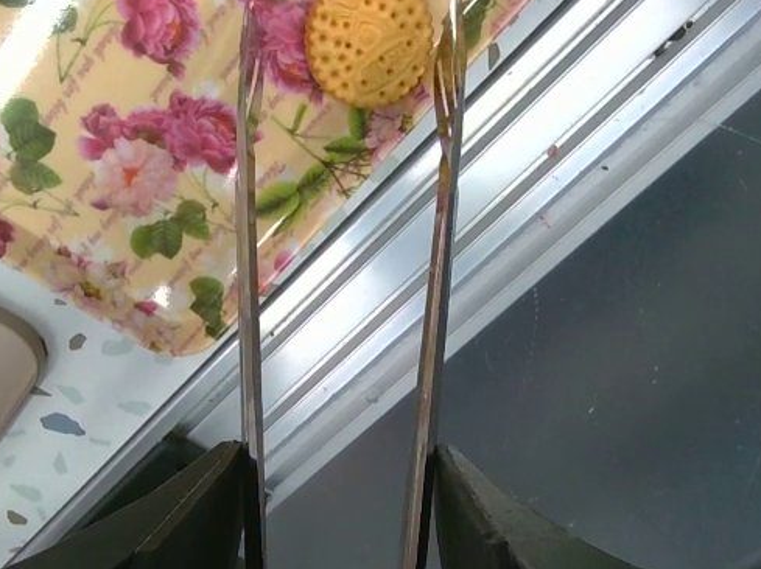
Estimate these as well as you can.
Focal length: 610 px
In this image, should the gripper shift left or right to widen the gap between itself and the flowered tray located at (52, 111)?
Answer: Right
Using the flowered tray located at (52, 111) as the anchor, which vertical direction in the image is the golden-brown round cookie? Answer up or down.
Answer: Up
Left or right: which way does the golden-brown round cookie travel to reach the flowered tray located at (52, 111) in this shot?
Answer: Left
